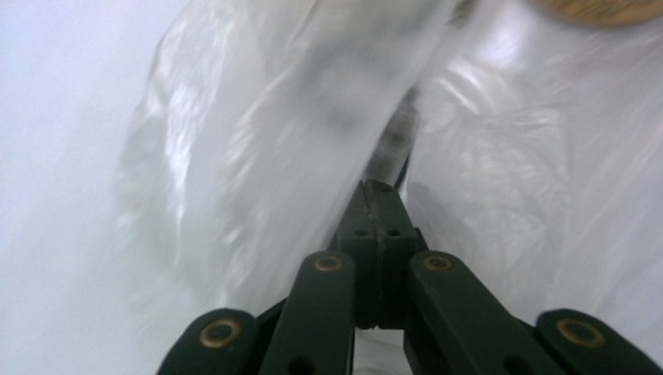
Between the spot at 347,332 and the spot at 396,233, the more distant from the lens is the spot at 396,233.
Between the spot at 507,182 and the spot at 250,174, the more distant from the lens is the spot at 250,174.
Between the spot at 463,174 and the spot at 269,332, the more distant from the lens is the spot at 463,174.
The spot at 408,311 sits 0.075 m from the camera.
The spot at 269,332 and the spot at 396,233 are 0.036 m apart.
